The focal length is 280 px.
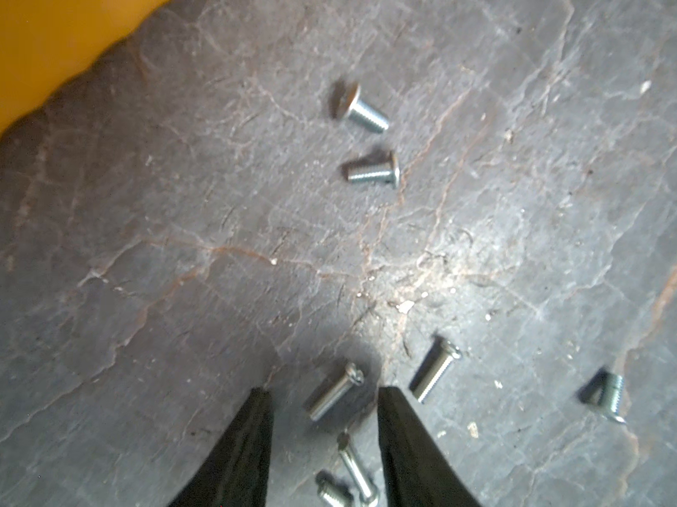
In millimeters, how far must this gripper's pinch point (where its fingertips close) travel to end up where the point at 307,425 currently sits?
11

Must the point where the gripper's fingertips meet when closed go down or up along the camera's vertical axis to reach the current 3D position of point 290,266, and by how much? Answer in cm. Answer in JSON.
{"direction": "up", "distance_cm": 4.4}

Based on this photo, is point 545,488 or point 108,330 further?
point 545,488

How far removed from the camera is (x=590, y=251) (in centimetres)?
11.0

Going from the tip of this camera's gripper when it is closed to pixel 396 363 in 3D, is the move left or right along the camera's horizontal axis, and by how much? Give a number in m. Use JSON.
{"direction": "right", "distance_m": 0.026}

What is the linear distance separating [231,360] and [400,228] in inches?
2.76

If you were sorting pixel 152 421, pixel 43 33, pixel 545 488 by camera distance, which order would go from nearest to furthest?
pixel 43 33, pixel 152 421, pixel 545 488

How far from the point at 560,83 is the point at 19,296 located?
184mm

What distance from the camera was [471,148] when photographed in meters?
0.097

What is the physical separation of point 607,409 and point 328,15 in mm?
163

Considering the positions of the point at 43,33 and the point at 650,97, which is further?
the point at 650,97

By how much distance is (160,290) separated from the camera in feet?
0.283

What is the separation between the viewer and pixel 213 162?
84 mm

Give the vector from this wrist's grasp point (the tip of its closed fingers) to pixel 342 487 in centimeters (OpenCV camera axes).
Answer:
(0.8, 3.3, 1.0)

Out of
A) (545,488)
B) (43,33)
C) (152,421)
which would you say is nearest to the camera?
(43,33)

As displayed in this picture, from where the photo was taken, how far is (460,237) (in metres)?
0.101

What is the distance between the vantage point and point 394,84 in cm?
9.0

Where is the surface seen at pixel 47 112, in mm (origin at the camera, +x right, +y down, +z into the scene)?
(-84, -38, 75)

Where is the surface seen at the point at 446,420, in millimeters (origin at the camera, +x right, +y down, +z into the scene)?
(40, 58, 110)

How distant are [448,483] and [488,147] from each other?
90 millimetres

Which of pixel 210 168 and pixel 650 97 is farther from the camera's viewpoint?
pixel 650 97

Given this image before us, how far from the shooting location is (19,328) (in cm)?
8.1

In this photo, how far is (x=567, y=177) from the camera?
0.104 meters

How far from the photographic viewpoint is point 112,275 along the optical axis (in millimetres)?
83

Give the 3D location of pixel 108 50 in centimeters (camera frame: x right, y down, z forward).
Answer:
(-6.6, -5.4, 7.5)

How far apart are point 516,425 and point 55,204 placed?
0.173 meters

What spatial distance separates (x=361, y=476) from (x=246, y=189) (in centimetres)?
10.3
